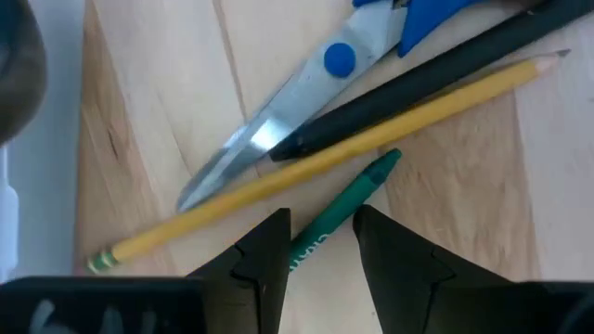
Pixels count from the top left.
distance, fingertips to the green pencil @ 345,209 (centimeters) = 2.0
